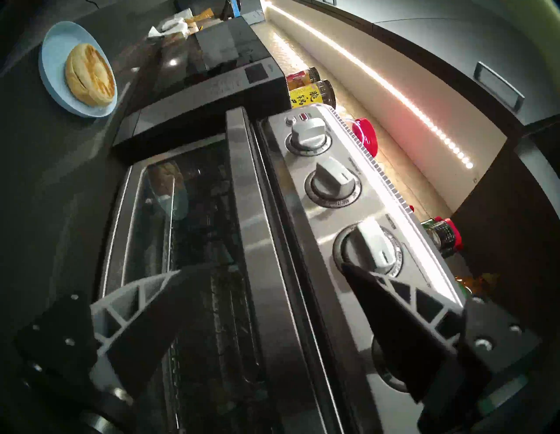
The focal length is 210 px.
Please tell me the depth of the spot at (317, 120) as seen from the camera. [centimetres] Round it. 22 centimetres
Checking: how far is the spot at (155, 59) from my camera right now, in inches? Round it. 20 inches
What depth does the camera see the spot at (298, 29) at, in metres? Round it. 1.14 metres
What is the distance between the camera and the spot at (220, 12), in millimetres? 1142 millimetres
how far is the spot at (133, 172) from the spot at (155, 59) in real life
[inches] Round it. 18 inches
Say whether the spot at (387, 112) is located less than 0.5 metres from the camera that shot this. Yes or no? no
